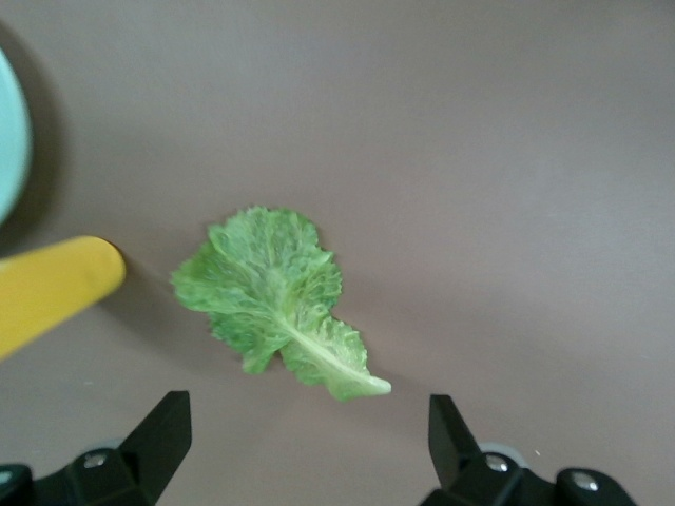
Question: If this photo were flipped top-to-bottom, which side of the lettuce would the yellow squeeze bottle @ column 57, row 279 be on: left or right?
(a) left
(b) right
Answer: a

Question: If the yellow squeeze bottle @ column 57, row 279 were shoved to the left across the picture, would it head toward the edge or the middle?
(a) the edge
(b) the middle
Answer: a

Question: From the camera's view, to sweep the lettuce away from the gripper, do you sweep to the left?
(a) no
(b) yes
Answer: b

